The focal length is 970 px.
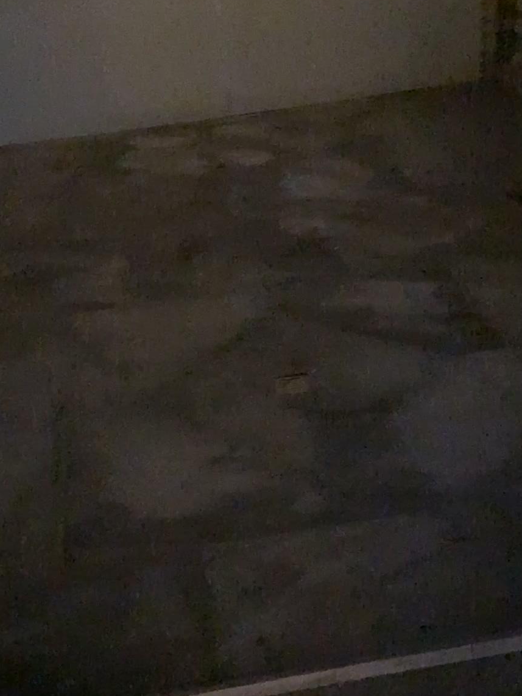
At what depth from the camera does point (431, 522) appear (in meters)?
3.32

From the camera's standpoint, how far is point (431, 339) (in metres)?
4.40

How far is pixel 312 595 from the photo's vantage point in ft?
10.0

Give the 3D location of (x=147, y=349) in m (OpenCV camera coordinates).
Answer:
(-0.53, 0.01, 4.58)

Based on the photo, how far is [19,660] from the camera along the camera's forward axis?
293cm

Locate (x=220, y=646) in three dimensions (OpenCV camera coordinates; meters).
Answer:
(-0.12, 0.90, 2.90)

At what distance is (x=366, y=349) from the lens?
173 inches

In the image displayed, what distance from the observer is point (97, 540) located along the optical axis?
3.41 m

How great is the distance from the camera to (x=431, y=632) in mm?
2825

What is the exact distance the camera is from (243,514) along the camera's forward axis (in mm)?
3461

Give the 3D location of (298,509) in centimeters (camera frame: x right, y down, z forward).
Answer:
(14, 58, 345)

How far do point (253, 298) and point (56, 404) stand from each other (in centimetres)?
122

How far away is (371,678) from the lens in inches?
99.3
